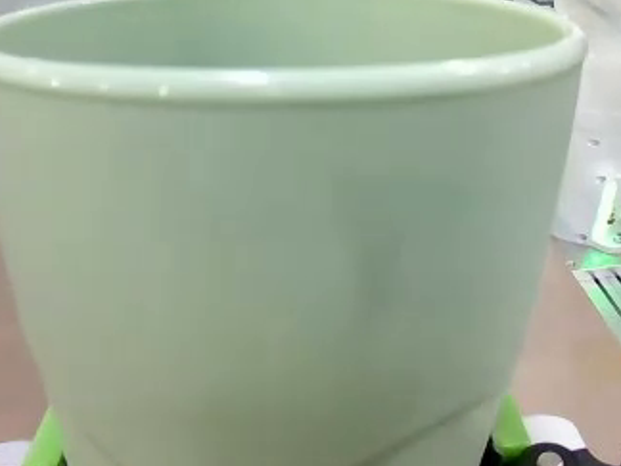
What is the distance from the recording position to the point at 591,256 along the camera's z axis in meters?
0.834

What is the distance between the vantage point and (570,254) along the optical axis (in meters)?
0.836

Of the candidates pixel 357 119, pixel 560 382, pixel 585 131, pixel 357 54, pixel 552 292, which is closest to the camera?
pixel 357 119

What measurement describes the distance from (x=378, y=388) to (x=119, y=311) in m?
0.028

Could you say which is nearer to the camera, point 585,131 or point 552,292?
point 552,292

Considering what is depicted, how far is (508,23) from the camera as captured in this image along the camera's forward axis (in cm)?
9.3

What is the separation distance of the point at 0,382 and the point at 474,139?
44.9 cm

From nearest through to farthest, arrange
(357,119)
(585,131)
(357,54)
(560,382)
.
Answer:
(357,119) < (357,54) < (560,382) < (585,131)

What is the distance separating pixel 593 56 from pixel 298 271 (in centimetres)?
80.8

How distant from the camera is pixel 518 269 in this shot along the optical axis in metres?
0.075

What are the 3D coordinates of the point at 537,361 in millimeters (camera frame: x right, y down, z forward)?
(152, 87, 444)

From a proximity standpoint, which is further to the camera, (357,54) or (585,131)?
(585,131)

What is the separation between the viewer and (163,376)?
69mm

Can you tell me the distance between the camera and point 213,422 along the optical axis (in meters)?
0.072

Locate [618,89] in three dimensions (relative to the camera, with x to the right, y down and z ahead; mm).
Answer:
(372, -161, 767)

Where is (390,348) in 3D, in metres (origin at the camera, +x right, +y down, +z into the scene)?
(0.008, 0.012, 0.069)

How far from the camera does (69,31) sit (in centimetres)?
9.6

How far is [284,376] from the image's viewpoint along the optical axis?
68 mm

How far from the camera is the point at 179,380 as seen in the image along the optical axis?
6.9 cm

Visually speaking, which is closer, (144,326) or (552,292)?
(144,326)

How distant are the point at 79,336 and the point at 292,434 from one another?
0.98 inches

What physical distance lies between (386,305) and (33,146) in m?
0.036
